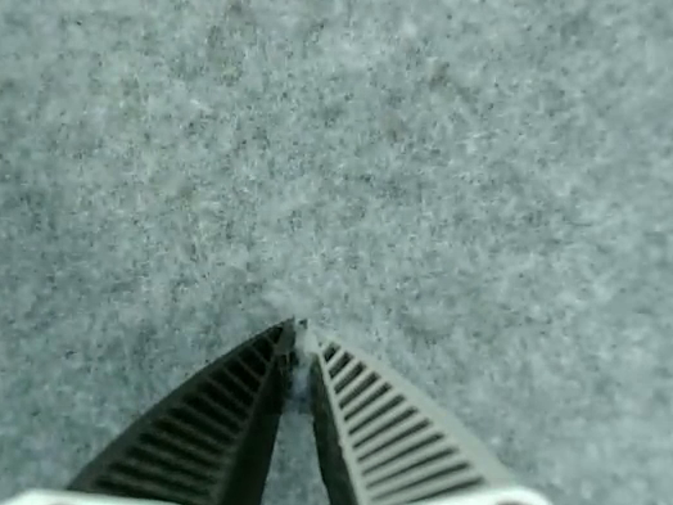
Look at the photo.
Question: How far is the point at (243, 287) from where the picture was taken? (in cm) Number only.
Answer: 13.3

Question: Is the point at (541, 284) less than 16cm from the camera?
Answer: Yes.

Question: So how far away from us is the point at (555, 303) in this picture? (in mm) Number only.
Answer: 122

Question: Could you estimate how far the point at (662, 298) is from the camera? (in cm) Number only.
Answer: 11.9

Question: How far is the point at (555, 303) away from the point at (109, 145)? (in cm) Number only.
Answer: 10.8

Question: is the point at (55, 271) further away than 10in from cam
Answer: No.

